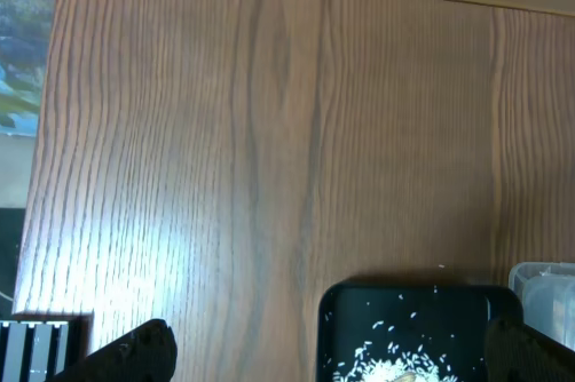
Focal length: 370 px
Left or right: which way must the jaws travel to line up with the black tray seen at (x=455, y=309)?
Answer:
right
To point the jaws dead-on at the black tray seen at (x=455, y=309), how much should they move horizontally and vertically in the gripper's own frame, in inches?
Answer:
right 5.0 in / down 7.2 in
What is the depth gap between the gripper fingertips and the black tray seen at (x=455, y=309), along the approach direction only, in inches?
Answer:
about 8.5 in
